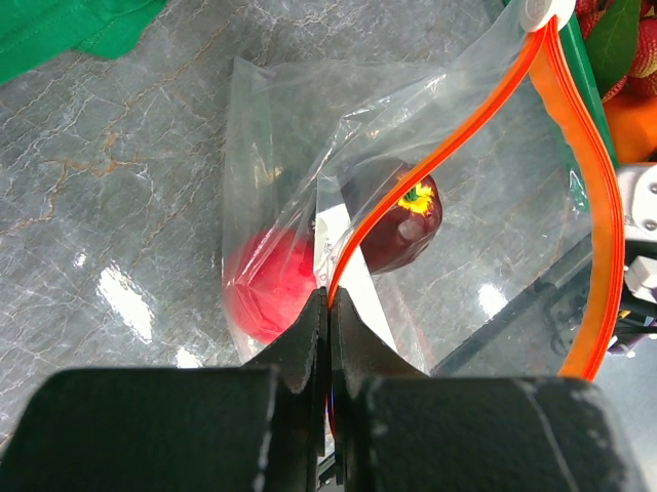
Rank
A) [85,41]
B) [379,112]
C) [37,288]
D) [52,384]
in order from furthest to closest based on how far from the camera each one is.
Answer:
1. [379,112]
2. [37,288]
3. [85,41]
4. [52,384]

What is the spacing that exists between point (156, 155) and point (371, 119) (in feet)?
0.542

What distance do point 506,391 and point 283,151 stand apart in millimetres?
290

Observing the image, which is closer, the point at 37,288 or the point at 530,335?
the point at 37,288

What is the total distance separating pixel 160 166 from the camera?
0.277 m

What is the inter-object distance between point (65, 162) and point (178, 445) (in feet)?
0.938

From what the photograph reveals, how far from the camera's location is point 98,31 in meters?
0.233

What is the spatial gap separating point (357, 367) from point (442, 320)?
32.1cm

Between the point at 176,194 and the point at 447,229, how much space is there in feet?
0.763

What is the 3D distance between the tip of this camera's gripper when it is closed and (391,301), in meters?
0.219

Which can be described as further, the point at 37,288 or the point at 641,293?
the point at 641,293

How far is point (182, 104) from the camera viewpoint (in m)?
0.276

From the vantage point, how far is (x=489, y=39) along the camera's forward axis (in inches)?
13.98

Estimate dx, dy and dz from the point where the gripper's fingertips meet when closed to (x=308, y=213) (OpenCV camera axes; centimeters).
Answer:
(-1.8, -4.4, 15.7)

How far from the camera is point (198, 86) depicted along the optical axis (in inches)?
10.94

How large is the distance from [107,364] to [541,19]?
315mm

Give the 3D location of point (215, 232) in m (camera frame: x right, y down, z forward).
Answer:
(-0.088, -0.011, 0.296)

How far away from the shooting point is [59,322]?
0.267 m

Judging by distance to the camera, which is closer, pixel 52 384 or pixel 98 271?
pixel 52 384

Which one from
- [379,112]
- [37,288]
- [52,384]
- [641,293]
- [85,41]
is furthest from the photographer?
[641,293]

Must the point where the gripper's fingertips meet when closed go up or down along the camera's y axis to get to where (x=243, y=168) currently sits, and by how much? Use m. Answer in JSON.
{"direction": "up", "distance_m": 0.077}

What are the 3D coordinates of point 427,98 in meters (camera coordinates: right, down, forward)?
(0.079, -0.126, 0.341)

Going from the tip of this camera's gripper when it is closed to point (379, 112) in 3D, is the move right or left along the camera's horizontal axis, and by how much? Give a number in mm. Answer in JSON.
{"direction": "right", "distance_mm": 38}

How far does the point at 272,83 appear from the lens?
0.296 m

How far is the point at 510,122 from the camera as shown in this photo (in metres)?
0.379

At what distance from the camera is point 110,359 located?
0.282 m

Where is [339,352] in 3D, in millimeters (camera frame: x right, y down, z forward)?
(1, 24, 91)
